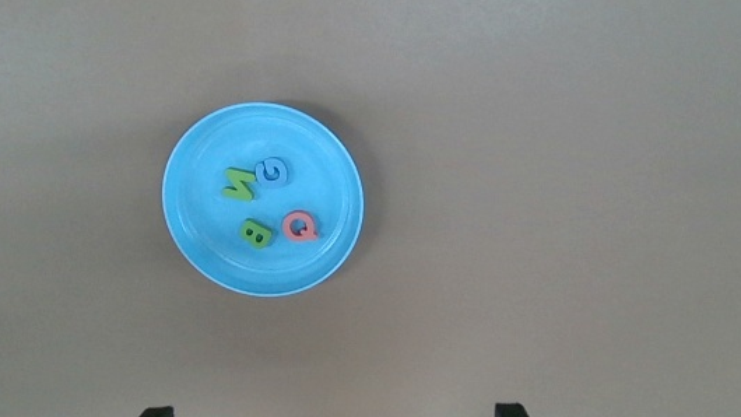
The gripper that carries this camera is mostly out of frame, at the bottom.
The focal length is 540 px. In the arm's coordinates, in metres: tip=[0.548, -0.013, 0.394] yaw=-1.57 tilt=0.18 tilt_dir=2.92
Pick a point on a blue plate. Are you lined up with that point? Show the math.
Blue plate: pixel (235, 223)
Where the gripper would land: (372, 162)
Error right in the picture: about -0.142 m
Error up in the picture: about -0.062 m
Picture right, in the arm's axes = (cos(yaw), sin(yaw)) = (cos(-1.57), sin(-1.57)) = (0.001, -1.000)
Picture up, in the arm's axes = (-sin(yaw), cos(yaw)) = (1.000, 0.001)
Move = error right * picture right + error up * picture up = -0.142 * (0.001, -1.000) + (-0.062) * (1.000, 0.001) = (-0.062, 0.142) m
Target = tip + move = (0.548, -0.013) + (-0.062, 0.142) = (0.486, 0.129) m
Length of the move = sqrt((-0.062)^2 + 0.142^2) = 0.155 m
Lined up (within 0.02 m)? 0.155 >= 0.02, so no
